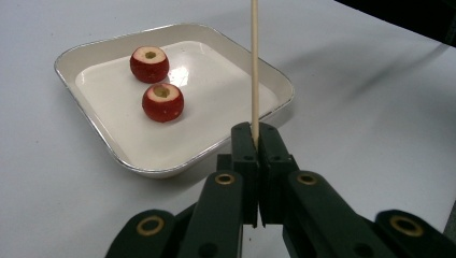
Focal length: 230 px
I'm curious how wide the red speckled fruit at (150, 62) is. 3 centimeters.
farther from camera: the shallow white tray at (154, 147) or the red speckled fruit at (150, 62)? The red speckled fruit.
